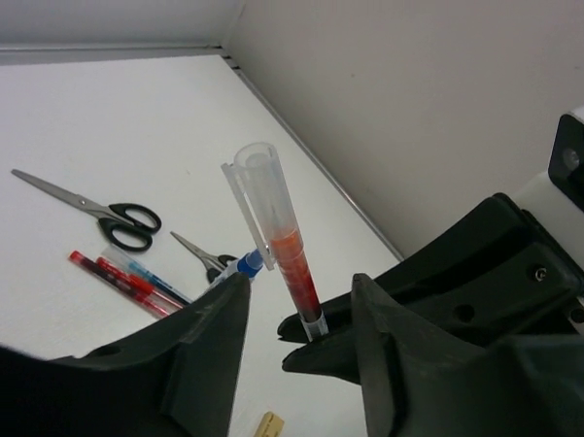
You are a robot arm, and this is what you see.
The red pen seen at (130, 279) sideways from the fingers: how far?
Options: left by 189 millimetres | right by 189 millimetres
left by 189 millimetres
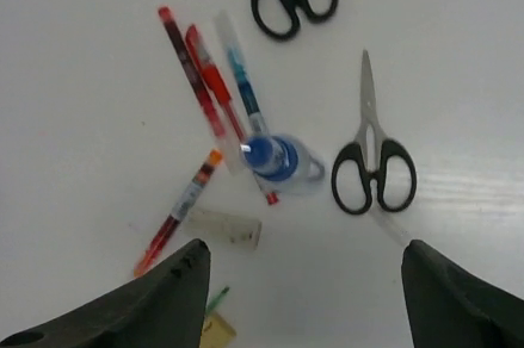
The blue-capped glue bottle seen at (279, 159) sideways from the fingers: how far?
left by 12 millimetres
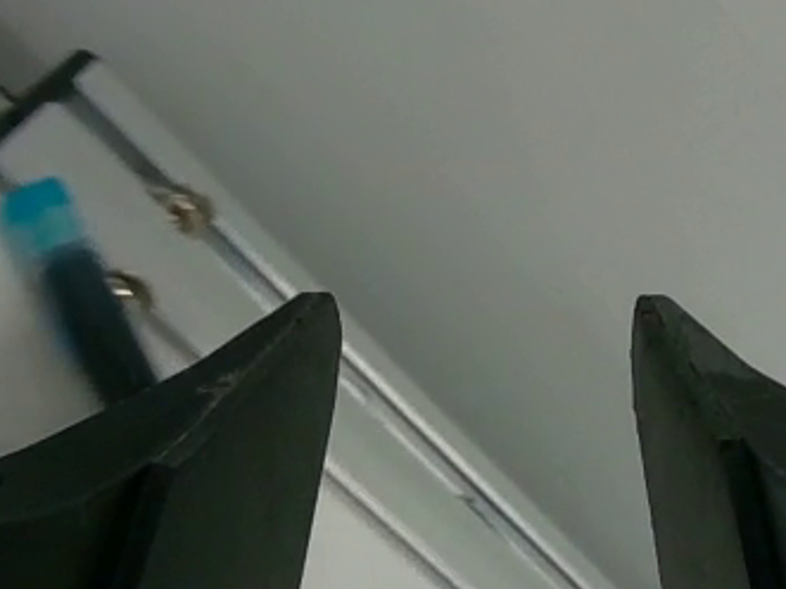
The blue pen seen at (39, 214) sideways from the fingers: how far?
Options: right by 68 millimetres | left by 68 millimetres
left by 68 millimetres
